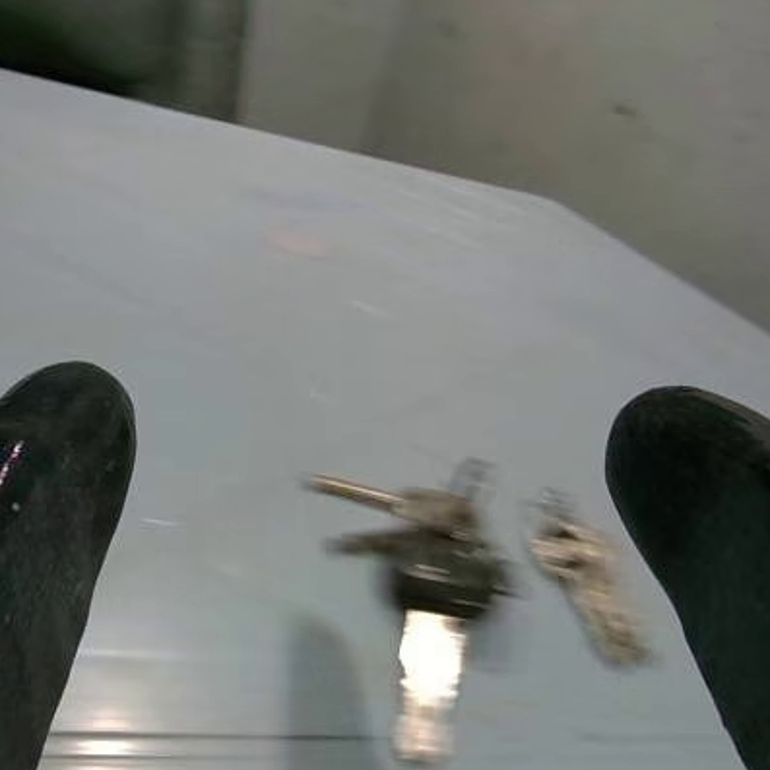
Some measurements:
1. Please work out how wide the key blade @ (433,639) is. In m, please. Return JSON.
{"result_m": 0.015}
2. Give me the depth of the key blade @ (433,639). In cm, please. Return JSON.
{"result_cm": 21.6}
